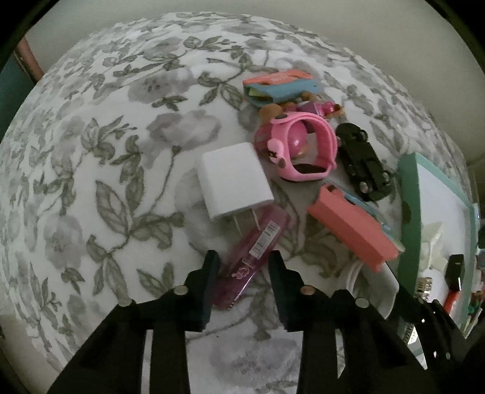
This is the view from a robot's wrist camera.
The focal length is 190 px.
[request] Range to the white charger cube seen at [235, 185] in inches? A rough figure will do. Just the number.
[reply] 4
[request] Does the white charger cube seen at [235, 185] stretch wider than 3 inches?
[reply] No
